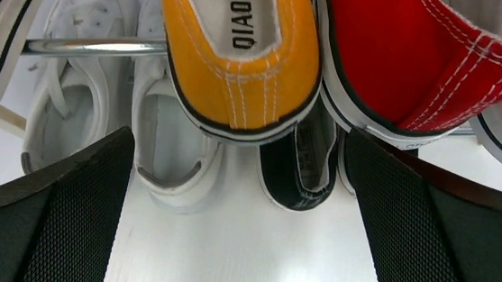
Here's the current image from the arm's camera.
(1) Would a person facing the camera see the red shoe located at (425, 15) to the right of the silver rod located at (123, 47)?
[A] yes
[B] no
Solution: B
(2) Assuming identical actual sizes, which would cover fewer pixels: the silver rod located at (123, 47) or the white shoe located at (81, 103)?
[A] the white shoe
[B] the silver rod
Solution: A
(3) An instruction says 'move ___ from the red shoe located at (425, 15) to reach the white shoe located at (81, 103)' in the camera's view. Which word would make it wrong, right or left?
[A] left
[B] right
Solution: B
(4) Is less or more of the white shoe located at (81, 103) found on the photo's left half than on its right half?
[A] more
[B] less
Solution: A
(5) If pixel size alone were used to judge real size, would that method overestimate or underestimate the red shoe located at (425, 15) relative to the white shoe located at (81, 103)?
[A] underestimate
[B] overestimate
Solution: B
